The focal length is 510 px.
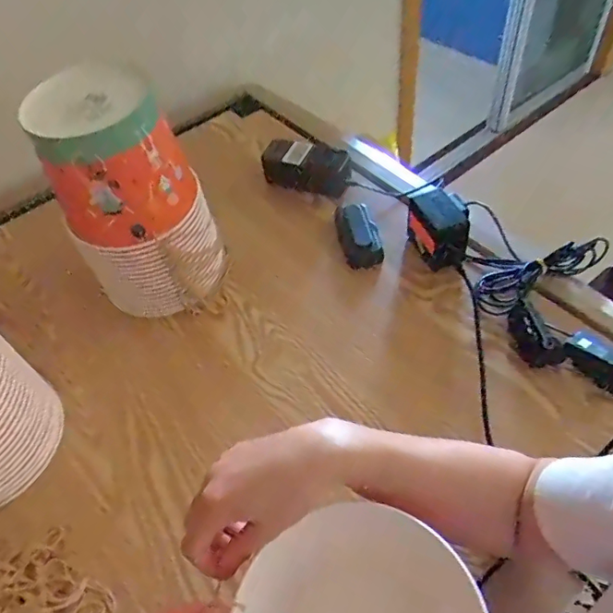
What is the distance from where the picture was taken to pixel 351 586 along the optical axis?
1.450ft

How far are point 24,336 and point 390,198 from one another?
0.523 metres

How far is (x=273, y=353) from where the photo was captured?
0.610m

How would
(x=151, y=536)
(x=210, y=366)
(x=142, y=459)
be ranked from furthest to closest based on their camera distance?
1. (x=210, y=366)
2. (x=142, y=459)
3. (x=151, y=536)

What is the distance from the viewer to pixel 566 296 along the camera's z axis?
62.3cm

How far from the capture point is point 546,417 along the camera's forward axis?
1.747 ft

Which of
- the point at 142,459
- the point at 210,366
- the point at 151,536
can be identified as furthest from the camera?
the point at 210,366

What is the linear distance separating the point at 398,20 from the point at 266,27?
1.005 ft

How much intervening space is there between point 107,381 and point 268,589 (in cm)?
30.7

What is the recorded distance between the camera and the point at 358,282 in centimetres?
66.2

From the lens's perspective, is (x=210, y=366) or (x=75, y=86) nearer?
(x=75, y=86)

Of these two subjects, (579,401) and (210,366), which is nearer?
(579,401)

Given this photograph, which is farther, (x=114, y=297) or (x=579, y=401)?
(x=114, y=297)

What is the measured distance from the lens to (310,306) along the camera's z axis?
0.649 meters

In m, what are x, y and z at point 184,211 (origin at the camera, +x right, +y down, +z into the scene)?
(-0.137, -0.106, 0.574)

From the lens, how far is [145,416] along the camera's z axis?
22.70 inches

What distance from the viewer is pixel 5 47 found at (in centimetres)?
71.5

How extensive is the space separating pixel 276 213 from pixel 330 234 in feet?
0.325

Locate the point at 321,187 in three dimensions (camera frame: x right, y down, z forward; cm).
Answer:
(2.3, -17.6, 76.5)

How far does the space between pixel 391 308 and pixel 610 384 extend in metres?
0.246

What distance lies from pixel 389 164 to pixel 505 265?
0.273 metres

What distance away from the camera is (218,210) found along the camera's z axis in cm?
77.5

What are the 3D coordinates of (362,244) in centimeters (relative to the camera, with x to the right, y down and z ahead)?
(7.4, -8.3, 68.3)
